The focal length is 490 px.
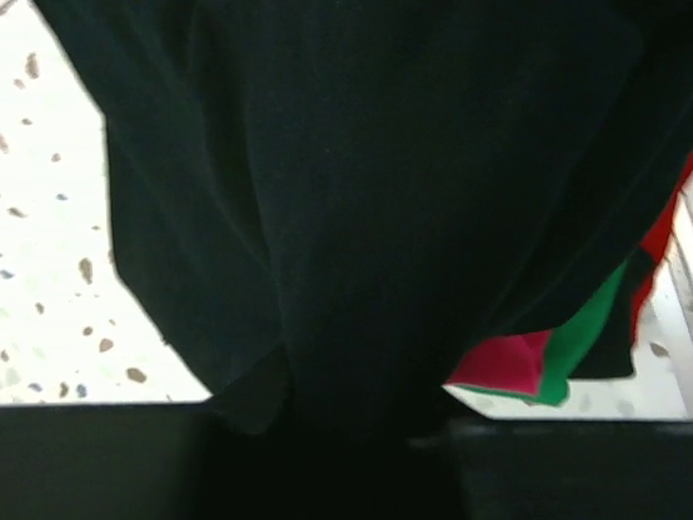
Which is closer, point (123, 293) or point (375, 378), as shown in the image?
point (375, 378)

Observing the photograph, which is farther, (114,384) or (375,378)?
(114,384)

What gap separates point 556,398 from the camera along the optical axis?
24.2cm

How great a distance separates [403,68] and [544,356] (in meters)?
0.178

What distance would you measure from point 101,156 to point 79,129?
27 mm

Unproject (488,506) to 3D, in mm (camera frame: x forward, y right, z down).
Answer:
(39, 11, 20)

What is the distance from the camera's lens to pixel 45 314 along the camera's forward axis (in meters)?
0.441

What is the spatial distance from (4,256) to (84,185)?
12.2cm

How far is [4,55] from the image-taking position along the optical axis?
14.45 inches

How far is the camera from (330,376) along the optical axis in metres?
0.085

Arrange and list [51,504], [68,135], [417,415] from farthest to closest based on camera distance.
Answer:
[68,135]
[417,415]
[51,504]

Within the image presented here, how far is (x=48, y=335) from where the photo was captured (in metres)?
0.449

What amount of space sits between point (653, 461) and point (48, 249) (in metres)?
0.474

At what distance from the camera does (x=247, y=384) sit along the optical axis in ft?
0.290

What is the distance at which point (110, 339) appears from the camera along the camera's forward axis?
0.430 metres

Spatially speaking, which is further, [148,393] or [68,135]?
[148,393]

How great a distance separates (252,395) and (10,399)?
535 mm

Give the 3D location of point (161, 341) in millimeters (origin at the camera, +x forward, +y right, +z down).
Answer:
(415, -157, 69)

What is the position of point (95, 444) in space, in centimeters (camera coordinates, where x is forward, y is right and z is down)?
(3.3, -1.7, 1.2)

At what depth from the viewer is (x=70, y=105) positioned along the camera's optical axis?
366mm

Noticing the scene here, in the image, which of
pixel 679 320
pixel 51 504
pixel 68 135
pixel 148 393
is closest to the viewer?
pixel 51 504

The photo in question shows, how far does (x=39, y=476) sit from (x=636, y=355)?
35.4 centimetres

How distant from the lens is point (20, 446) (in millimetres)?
32
